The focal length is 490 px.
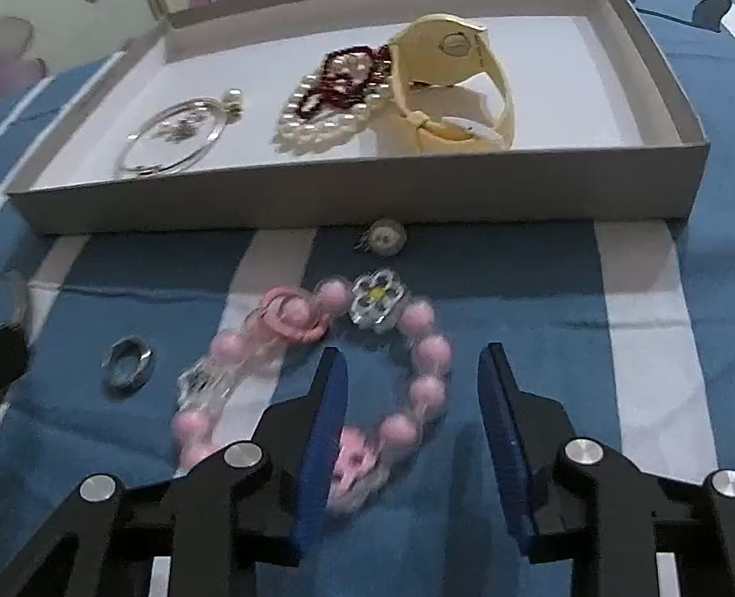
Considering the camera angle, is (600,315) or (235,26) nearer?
(600,315)

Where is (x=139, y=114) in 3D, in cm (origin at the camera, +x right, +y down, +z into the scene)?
(-15.8, -11.9, 29.4)

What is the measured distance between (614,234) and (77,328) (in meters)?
0.22

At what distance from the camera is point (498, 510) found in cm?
11.7

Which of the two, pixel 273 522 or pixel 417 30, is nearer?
pixel 273 522

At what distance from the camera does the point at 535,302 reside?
5.90 inches

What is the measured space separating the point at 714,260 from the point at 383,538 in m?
0.14

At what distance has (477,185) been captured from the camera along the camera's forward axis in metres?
0.15

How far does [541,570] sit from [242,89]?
11.18 inches

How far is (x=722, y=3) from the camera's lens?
241 mm

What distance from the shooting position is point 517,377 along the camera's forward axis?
138 millimetres

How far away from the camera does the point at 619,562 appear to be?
54 millimetres

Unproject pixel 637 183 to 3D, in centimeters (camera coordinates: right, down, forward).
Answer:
(8.8, -3.6, 14.2)

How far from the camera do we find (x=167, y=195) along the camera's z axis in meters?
0.19

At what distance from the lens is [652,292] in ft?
0.46

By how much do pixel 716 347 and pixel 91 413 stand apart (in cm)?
21.5

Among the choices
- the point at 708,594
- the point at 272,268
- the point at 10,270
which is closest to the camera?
the point at 708,594

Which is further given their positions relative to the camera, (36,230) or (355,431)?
(36,230)

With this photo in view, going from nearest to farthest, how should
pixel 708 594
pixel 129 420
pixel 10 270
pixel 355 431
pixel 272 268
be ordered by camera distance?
pixel 708 594 → pixel 355 431 → pixel 129 420 → pixel 272 268 → pixel 10 270

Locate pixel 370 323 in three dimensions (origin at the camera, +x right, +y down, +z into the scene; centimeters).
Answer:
(0.1, 0.8, 15.3)

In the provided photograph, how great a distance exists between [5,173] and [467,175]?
1.209 feet

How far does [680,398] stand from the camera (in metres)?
0.12

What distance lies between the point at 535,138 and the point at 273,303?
126 mm
